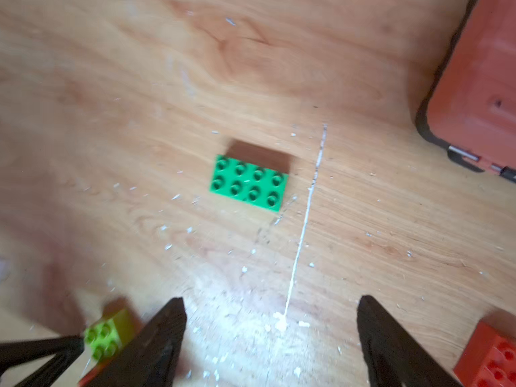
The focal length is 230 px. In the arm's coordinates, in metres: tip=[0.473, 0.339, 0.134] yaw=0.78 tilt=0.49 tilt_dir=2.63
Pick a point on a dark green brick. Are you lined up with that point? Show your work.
Dark green brick: pixel (249, 183)
Going straight down, the gripper lands at: (292, 240)
Error right in the picture ≈ -0.035 m
Error up in the picture ≈ 0.049 m
Picture right, in the arm's axes = (cos(yaw), sin(yaw)) = (cos(0.78), sin(0.78)) = (0.711, 0.703)
Picture up, in the arm's axes = (-sin(yaw), cos(yaw)) = (-0.703, 0.711)
Move = error right × picture right + error up × picture up = -0.035 × (0.711, 0.703) + 0.049 × (-0.703, 0.711) = (-0.059, 0.010) m
New position = tip + move = (0.473, 0.339) + (-0.059, 0.010) = (0.414, 0.349) m
Distance to move = √((-0.059)² + 0.010²) = 0.060 m
Lined up (within 0.02 m)? 0.060 ≥ 0.02, so no
